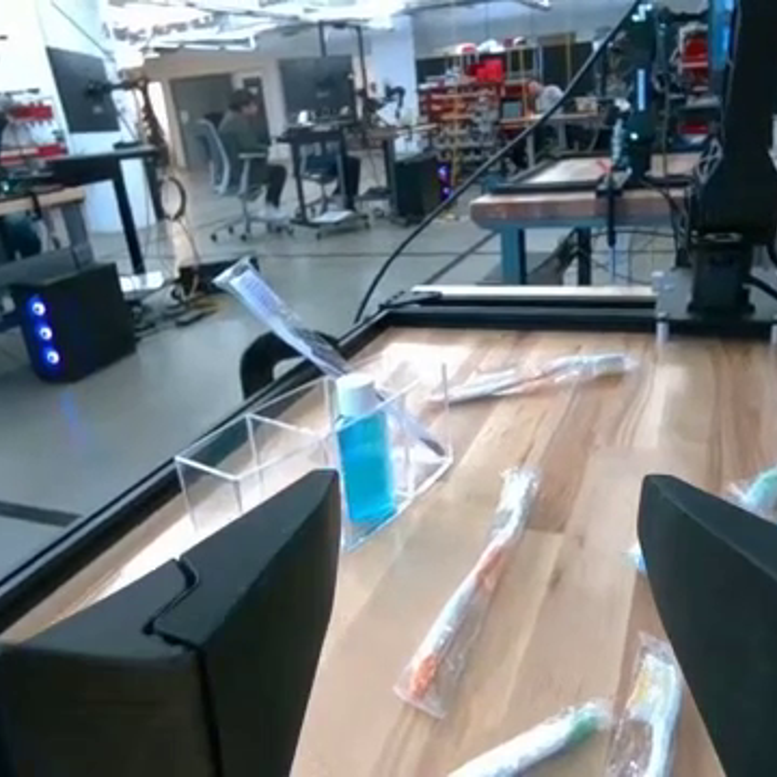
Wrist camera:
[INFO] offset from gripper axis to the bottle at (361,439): left 57mm and down 114mm
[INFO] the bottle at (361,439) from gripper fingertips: 318mm
